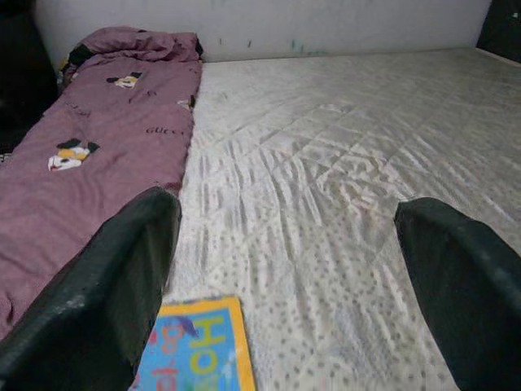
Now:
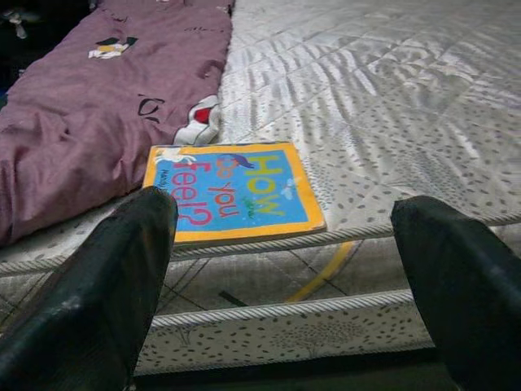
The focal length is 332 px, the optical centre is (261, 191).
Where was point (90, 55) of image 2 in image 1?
[50, 164]
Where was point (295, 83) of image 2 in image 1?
[247, 206]
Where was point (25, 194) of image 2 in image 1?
out of view
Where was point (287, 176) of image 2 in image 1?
[229, 346]
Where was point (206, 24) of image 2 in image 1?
[167, 123]
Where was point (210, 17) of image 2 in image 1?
[171, 114]
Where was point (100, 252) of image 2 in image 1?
on the gripper
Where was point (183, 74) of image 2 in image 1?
hidden
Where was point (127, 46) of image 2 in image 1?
[88, 152]
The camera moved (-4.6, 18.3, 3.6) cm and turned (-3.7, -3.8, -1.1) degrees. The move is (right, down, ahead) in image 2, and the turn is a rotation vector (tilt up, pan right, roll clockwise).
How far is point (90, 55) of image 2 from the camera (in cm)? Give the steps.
In image 1: (50, 164)
Lens distortion: small
Corrected for the turn = (50, 164) rotated by (3.7, 3.8, 1.1) degrees = (79, 140)
Shift in y = 140 - 55 = 85 px
Pixels from centre = 140 - 191 = -51 px
Depth = (focal length * move down - pixels from centre * move ahead) / shift = (332 * 18.3 - (-51) * 3.6) / 85 = (6075.6 - (-183.6)) / 85 = 6259.2 / 85 = 73.6 cm
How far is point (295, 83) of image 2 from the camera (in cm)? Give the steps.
In image 1: (247, 206)
Lens distortion: small
Corrected for the turn = (247, 206) rotated by (3.7, 3.8, 1.1) degrees = (269, 184)
Shift in y = 184 - 83 = 101 px
Pixels from centre = 184 - 191 = -7 px
Depth = (focal length * move down - pixels from centre * move ahead) / shift = (332 * 18.3 - (-7) * 3.6) / 101 = (6075.6 - (-25.2)) / 101 = 6100.8 / 101 = 60.4 cm
